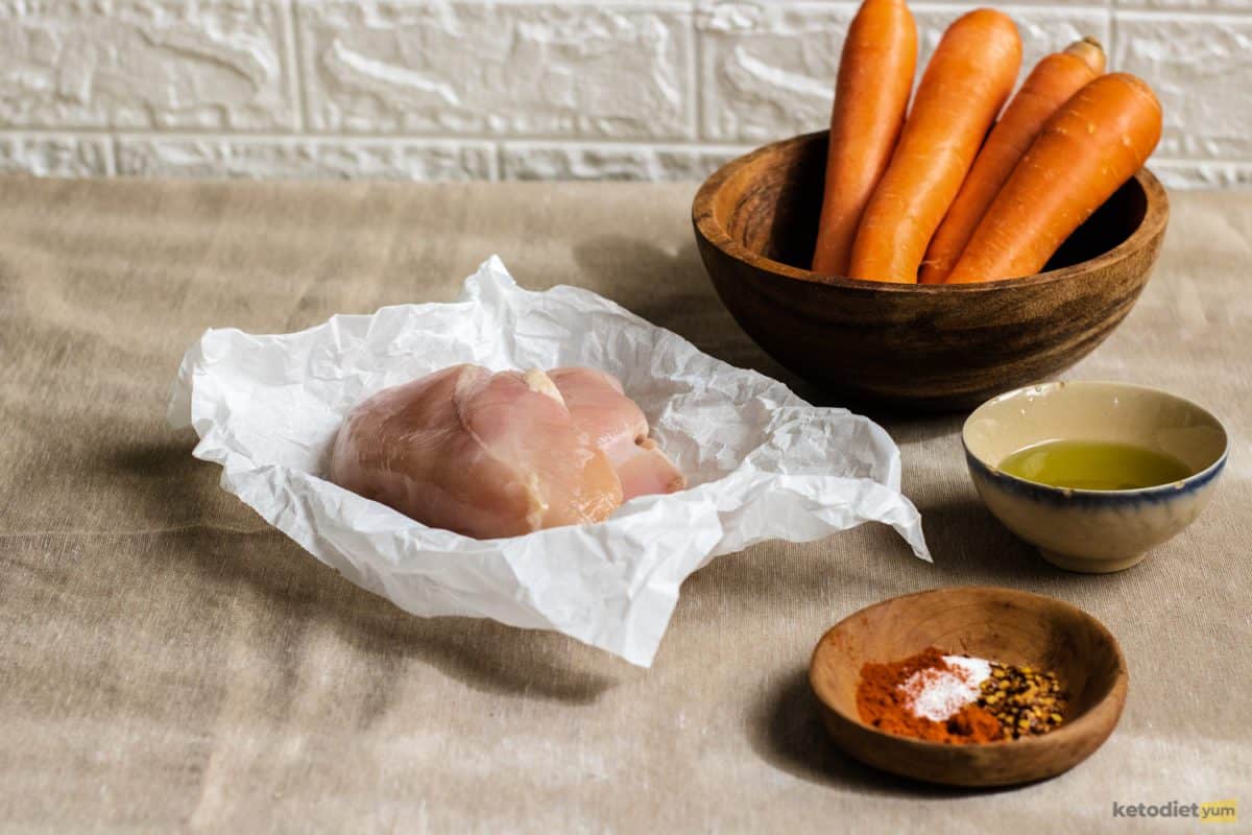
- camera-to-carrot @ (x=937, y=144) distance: 39.3 inches
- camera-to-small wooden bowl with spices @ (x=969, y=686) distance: 30.3 inches
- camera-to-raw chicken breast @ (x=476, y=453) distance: 32.9 inches
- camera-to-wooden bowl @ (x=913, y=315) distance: 35.1 inches
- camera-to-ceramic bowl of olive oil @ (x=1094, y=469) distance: 34.1 inches
